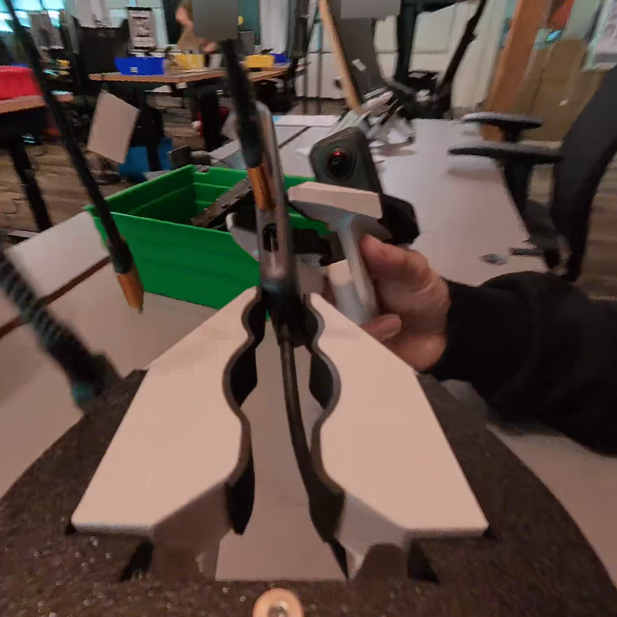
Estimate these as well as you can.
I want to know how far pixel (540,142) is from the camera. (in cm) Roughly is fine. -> 488 cm
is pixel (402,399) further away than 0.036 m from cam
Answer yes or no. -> Yes
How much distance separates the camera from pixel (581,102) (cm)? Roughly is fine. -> 464 cm
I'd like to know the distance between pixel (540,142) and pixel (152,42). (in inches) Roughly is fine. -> 165 in
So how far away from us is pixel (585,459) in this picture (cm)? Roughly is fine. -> 31 cm
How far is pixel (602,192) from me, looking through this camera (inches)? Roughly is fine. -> 134 in
